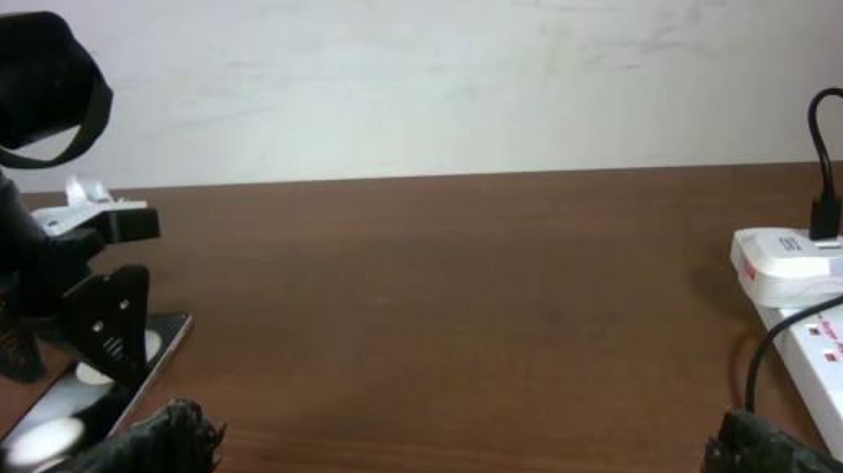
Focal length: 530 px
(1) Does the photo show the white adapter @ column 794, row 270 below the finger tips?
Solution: No
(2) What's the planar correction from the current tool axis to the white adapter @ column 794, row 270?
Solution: Right: 0.197m, down: 0.079m
